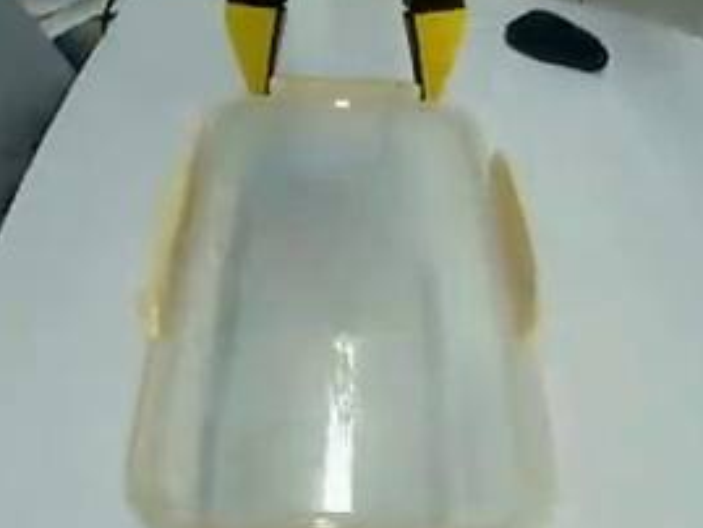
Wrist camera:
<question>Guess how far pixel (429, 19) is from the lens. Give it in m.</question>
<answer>Roughly 0.198 m.</answer>
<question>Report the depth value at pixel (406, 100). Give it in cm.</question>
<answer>It's roughly 21.5 cm from the lens.</answer>
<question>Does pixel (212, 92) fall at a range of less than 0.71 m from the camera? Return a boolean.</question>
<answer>True</answer>
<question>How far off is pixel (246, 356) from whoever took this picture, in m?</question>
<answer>0.194 m from the camera.</answer>
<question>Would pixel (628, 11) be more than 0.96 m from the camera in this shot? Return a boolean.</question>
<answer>True</answer>
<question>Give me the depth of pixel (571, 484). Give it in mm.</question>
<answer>I'd estimate 242 mm.</answer>
